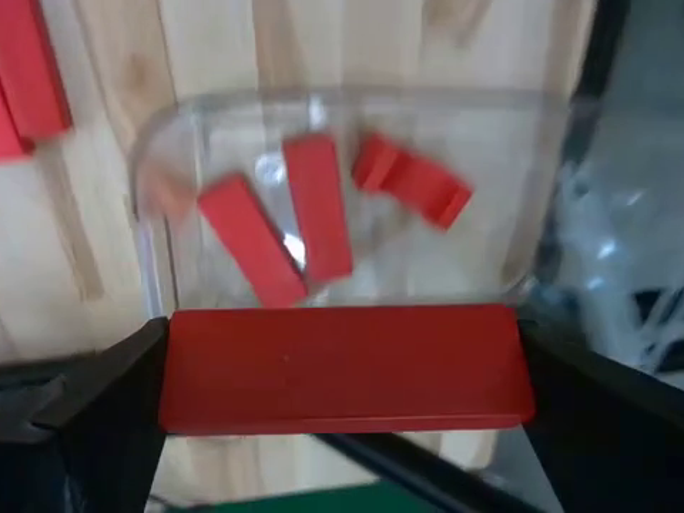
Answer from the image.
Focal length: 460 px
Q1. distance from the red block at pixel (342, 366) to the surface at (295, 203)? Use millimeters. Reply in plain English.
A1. A straight line from the red block at pixel (342, 366) to the surface at (295, 203) would be 192 mm long.

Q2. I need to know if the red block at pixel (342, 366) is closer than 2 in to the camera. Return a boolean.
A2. False

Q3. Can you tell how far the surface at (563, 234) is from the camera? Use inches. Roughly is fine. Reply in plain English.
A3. Along the camera's viewing axis, the surface at (563, 234) is 13 in out.

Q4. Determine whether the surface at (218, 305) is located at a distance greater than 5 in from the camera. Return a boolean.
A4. True

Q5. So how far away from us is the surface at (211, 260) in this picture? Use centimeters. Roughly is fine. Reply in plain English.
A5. Measured from the camera, the surface at (211, 260) is 30 cm away.

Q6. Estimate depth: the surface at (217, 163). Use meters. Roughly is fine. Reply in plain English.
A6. Along the camera's viewing axis, the surface at (217, 163) is 0.27 m out.

